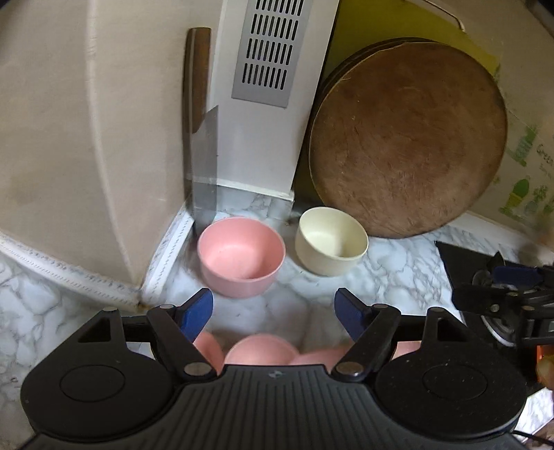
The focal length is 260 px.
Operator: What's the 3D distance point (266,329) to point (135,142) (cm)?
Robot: 26.1 cm
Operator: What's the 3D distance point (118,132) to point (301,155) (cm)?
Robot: 30.4 cm
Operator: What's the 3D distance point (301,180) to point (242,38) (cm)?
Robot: 26.7 cm
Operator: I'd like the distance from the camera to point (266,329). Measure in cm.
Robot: 31.6 cm
